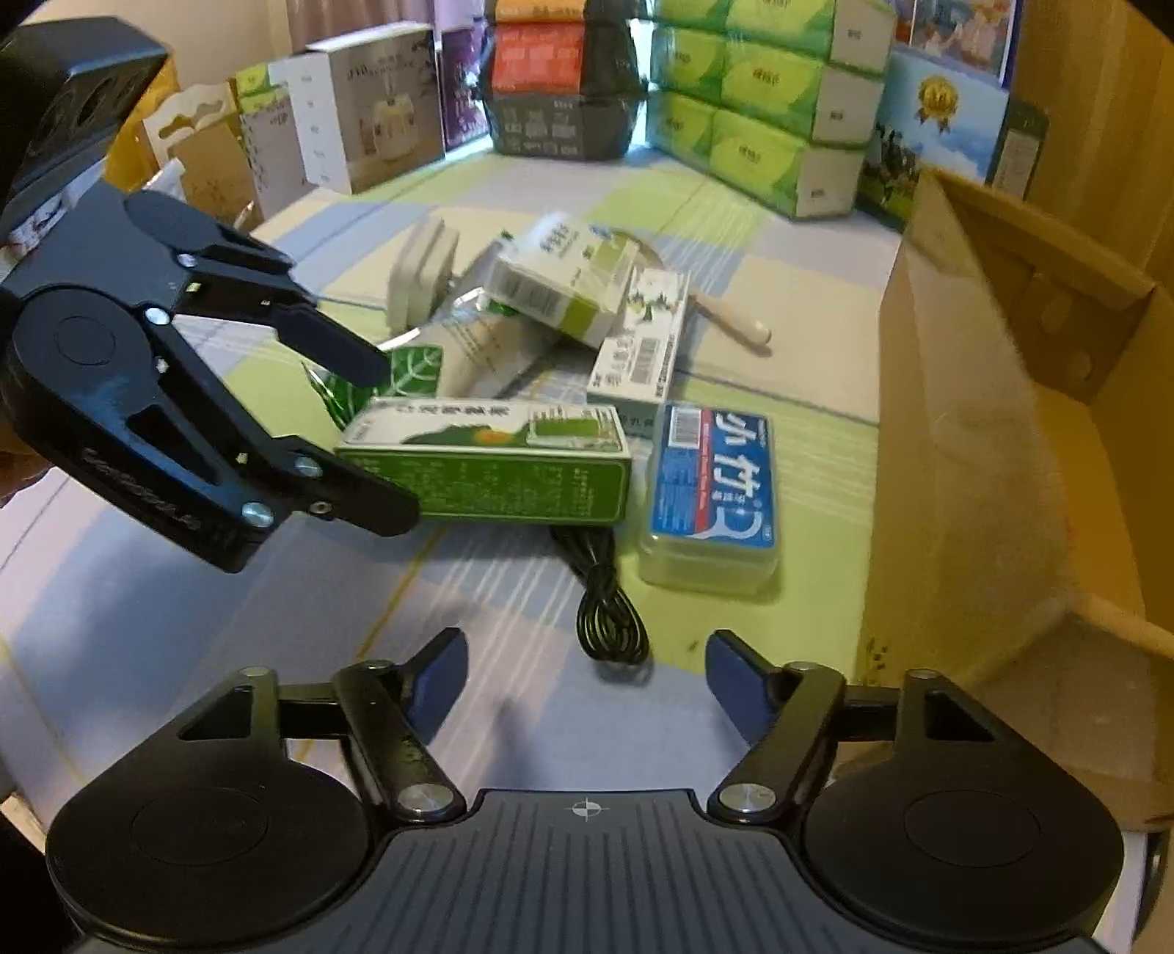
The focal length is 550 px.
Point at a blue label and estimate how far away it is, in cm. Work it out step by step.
Position in the image: (715, 481)
Opposite edges: (658, 469), (772, 482)
Span in pixels = sqrt((772 - 658)^2 + (482 - 469)^2) = 115 px
Actual span ≈ 4.7 cm
Distance = focal length * actual span / span in pixels = 550 * 4.7 / 115 = 22.5 cm
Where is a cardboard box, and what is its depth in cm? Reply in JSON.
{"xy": [1021, 574], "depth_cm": 8.9}
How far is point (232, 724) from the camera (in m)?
0.069
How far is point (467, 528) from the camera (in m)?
0.238
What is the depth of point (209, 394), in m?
0.111
